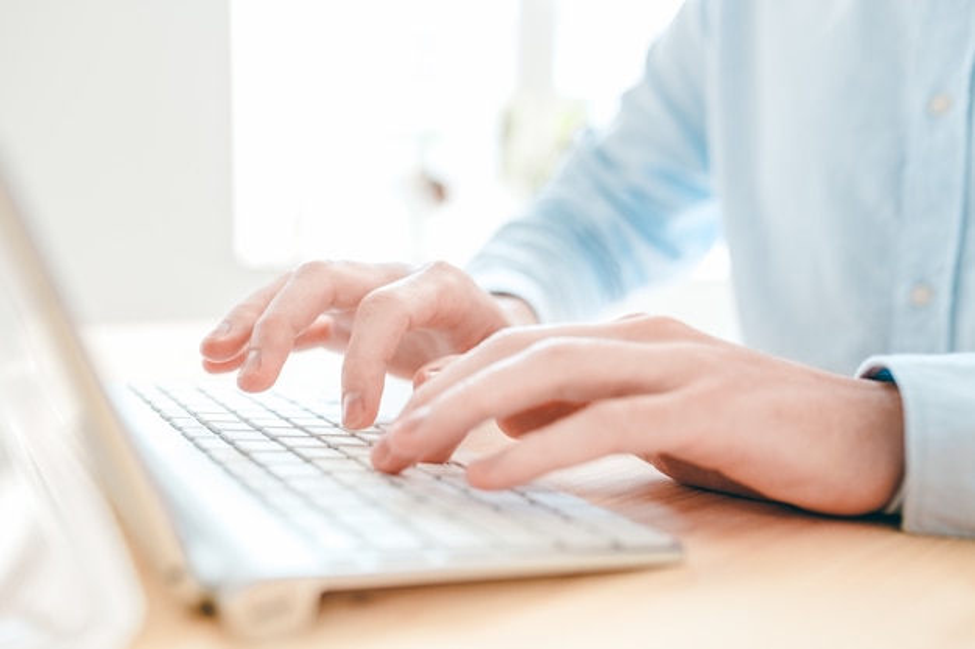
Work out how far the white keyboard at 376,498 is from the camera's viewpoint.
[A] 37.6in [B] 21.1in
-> [B] 21.1in
